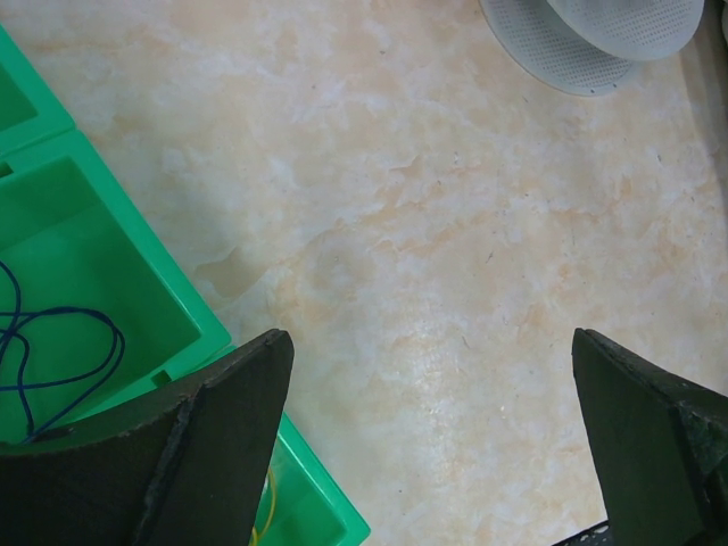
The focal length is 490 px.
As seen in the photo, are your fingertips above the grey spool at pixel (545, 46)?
no
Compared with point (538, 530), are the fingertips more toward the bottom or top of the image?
top
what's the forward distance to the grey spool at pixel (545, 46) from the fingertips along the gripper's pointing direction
35.0 centimeters
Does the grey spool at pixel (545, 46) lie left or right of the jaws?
right
